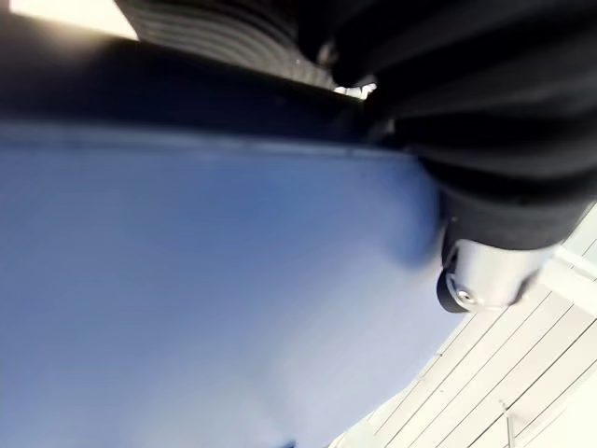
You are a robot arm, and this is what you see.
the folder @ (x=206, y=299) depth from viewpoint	5.9 cm
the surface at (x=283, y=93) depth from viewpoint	5.6 cm
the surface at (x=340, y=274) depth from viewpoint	7.6 cm
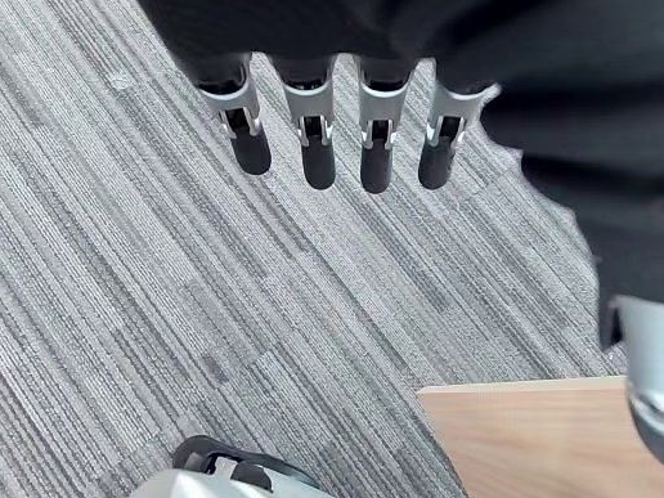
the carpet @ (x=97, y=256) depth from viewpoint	56.2 cm
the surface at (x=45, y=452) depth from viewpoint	47.8 cm
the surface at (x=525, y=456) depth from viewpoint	33.1 cm
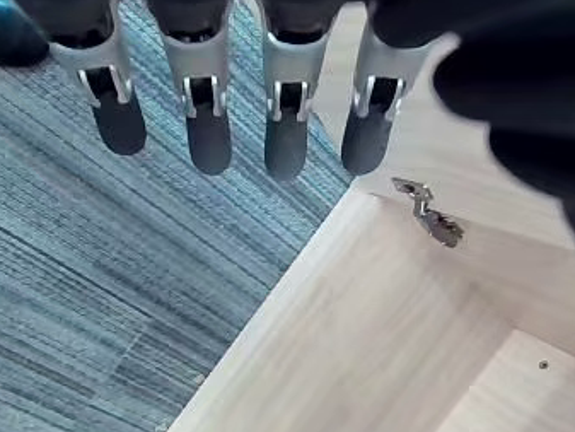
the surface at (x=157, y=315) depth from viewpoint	64.8 cm
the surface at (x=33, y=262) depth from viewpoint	57.5 cm
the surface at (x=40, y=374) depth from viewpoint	60.1 cm
